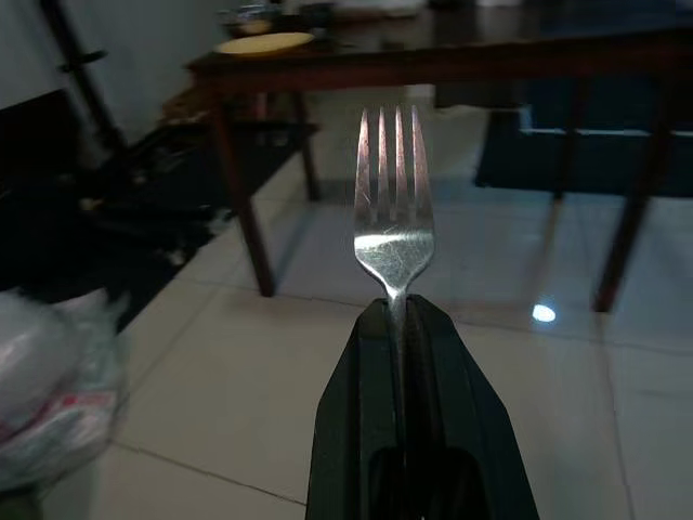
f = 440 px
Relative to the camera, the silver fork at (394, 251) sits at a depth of twelve centimetres.
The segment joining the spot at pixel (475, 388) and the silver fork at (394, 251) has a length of five centimetres.
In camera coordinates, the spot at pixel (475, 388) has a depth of eight centimetres.
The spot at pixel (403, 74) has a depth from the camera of eighty-nine centimetres.
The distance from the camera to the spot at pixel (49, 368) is ninety-seven centimetres.
